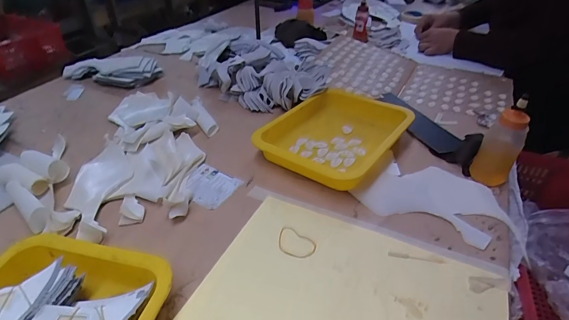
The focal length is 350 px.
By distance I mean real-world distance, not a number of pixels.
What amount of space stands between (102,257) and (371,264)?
0.304 meters

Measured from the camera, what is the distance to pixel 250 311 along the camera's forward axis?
366 millimetres

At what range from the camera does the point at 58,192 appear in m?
0.510

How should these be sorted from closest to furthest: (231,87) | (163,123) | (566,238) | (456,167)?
(456,167), (163,123), (231,87), (566,238)

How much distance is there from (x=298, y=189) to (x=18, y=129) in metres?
0.542

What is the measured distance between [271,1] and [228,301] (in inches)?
54.32

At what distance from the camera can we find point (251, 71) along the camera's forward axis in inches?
27.57

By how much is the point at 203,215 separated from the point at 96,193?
16.3 cm

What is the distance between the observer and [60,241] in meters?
0.390

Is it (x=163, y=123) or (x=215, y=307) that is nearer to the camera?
(x=215, y=307)

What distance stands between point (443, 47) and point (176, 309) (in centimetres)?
104.1

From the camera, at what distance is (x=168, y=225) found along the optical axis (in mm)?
450

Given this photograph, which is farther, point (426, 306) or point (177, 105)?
point (177, 105)

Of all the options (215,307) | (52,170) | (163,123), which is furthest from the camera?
(163,123)

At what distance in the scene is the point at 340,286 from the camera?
1.283ft

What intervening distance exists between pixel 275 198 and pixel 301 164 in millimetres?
62

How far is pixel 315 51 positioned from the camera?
1.010 m

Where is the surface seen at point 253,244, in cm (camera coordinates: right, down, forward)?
(-3.9, 10.6, 43.3)

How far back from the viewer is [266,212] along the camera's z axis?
0.481 metres

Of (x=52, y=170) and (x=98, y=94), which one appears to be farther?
(x=98, y=94)

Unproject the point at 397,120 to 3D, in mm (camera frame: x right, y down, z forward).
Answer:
(198, -70, 612)

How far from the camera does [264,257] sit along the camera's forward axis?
42.1 cm

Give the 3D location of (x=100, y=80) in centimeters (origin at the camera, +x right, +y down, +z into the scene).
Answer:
(-40.8, -17.7, 76.9)
